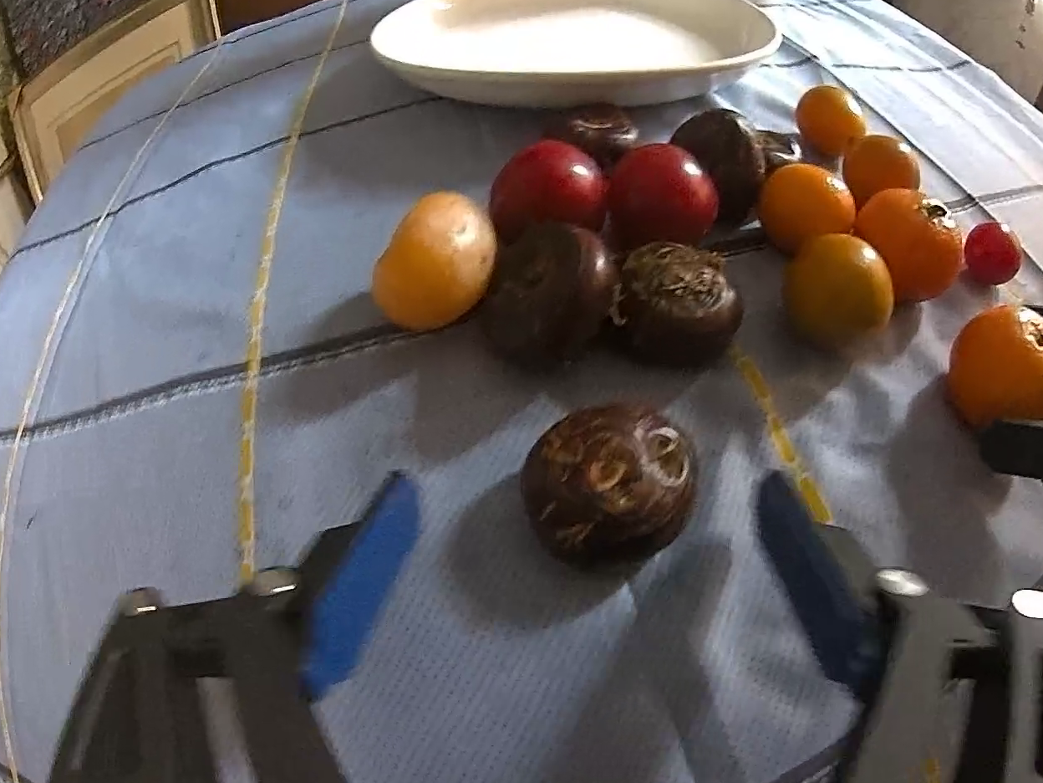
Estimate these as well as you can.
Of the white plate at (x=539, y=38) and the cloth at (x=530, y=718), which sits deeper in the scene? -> white plate
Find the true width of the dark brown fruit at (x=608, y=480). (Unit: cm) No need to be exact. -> 4
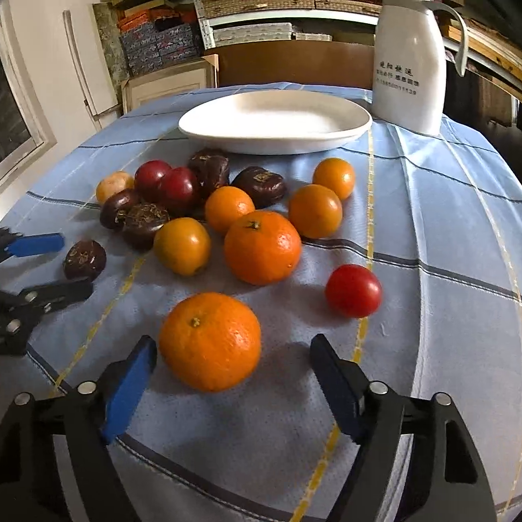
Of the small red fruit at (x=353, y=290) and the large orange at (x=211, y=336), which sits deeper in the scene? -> small red fruit
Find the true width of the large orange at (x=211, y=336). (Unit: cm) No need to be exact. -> 4
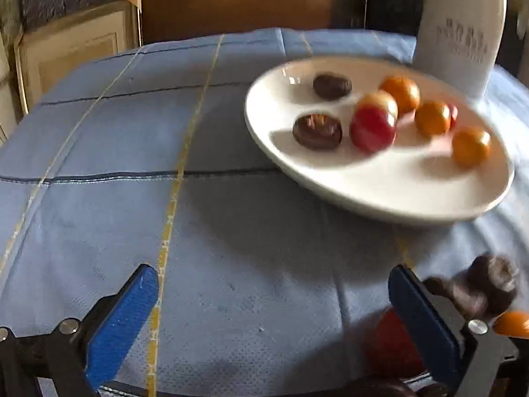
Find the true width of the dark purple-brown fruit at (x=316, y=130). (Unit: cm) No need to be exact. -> 4
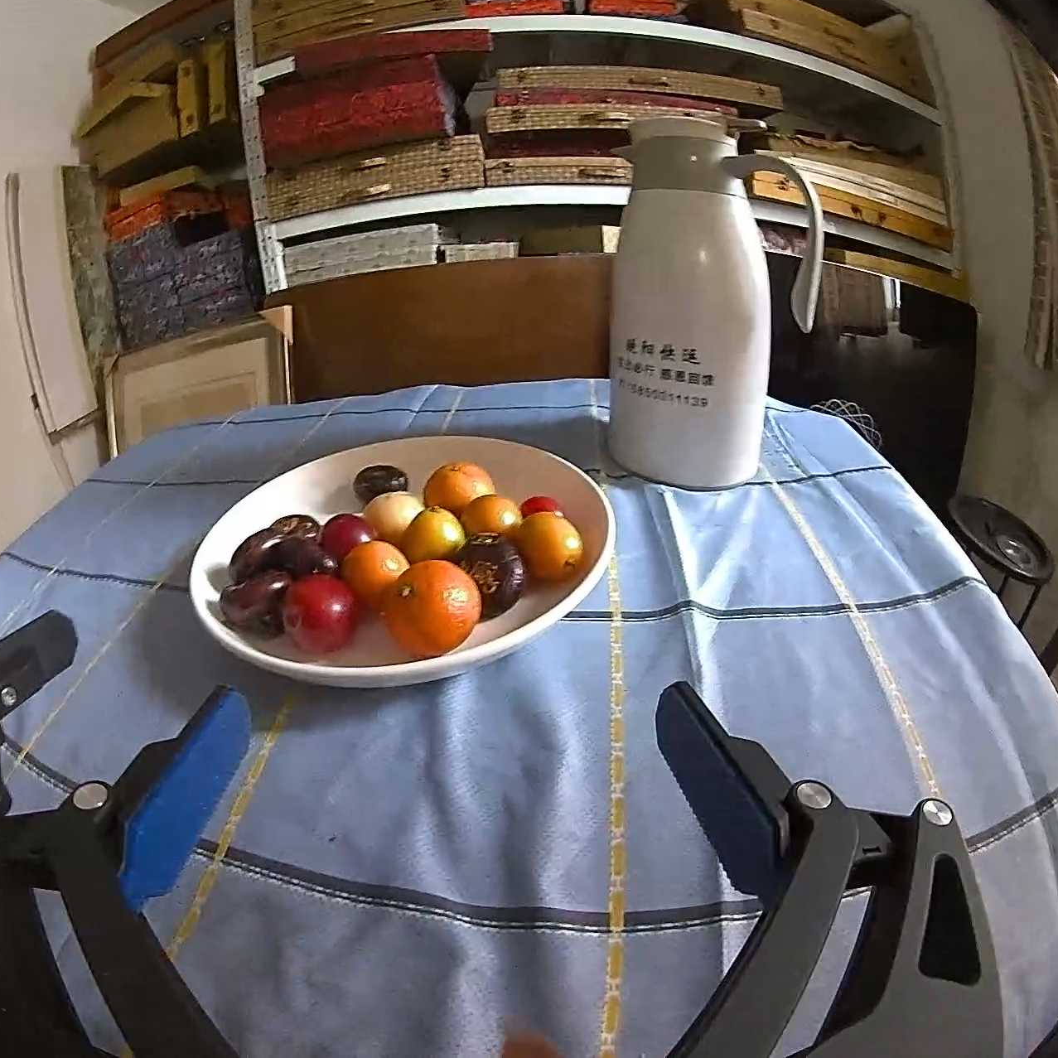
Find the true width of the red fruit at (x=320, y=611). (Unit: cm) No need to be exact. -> 4
